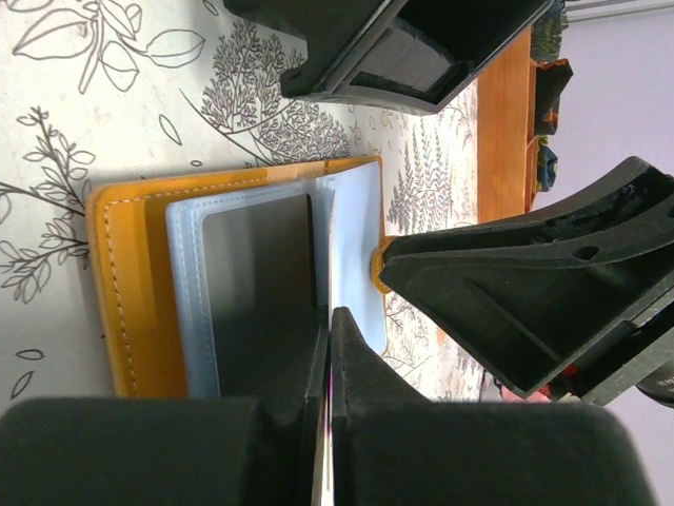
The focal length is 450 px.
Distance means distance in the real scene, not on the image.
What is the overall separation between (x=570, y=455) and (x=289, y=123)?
143 millimetres

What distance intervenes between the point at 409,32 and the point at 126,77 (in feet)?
0.250

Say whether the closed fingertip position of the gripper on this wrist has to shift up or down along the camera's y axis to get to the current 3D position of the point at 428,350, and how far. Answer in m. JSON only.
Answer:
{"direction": "down", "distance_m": 0.054}

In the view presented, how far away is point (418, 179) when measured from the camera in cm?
29.7

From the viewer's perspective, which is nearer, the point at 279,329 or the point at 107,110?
the point at 107,110

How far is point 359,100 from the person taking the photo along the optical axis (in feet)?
0.448

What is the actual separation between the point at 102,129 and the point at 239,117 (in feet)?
0.151

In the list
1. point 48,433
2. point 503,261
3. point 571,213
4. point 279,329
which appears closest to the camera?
point 48,433

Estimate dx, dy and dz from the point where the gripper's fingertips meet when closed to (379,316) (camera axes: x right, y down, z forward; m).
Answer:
(0.023, 0.011, 0.072)

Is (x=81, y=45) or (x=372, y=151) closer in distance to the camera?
(x=81, y=45)

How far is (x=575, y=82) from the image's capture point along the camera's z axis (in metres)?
0.725

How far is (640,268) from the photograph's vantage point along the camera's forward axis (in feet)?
0.545

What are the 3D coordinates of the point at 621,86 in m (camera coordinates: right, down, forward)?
(0.441, -0.257, 0.695)

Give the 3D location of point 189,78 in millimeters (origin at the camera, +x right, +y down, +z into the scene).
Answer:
(-38, -44, 115)

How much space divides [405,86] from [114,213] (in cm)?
11.4

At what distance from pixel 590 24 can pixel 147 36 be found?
0.825m

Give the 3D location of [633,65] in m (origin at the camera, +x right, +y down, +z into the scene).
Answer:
(0.455, -0.287, 0.689)

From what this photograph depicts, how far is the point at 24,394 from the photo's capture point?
0.274 feet

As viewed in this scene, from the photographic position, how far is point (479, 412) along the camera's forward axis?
0.033 m

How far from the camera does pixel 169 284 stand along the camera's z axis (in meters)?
0.106

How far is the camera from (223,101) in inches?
5.00

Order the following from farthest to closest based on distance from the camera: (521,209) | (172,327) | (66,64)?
(521,209) → (172,327) → (66,64)

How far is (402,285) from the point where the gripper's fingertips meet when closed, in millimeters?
57

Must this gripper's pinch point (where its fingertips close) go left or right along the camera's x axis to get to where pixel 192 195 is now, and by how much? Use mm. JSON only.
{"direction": "left", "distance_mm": 34}

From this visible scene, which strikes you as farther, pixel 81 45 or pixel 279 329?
pixel 279 329

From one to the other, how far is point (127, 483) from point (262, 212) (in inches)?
4.08

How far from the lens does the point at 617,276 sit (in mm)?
168
